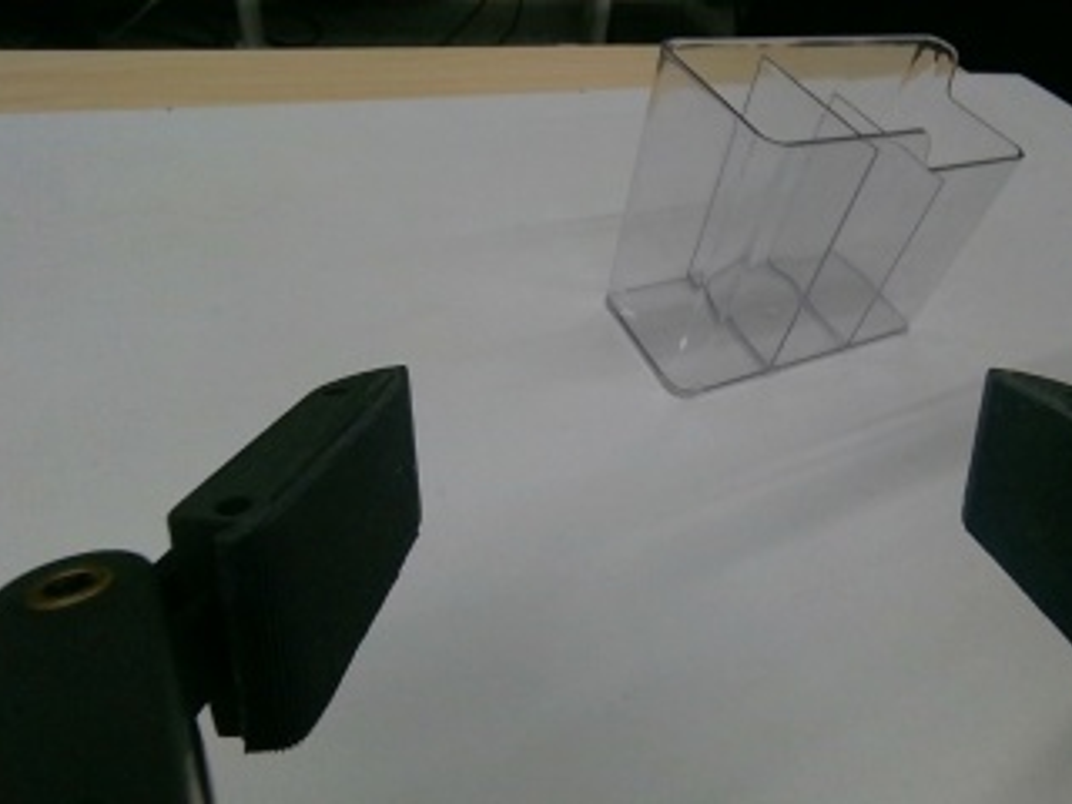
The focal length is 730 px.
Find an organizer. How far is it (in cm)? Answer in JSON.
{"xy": [822, 175], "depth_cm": 20.6}
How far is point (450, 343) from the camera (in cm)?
26.0
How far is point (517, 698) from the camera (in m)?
0.185
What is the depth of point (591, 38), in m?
1.675
